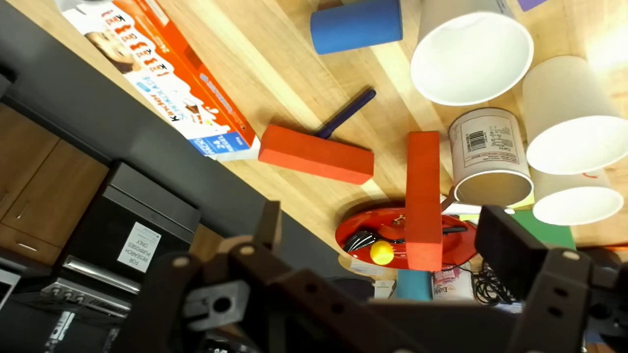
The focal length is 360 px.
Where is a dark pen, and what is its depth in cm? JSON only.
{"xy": [345, 113], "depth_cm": 42.8}
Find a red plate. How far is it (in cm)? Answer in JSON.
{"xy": [457, 247], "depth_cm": 65.2}
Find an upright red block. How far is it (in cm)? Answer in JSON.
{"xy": [425, 196], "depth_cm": 39.1}
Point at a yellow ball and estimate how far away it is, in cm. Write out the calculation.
Pixel: (381, 253)
Opposite edges: (376, 242), (387, 264)
Size in the image = √((387 − 376)² + (264 − 242)²) = 25 px
True size ≈ 4.9 cm
Depth = focal length × true size ÷ size in the image = 360 × 4.9 ÷ 25 = 70.6 cm
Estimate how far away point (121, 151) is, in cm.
222.1
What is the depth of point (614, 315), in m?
0.11
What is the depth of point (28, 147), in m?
2.01
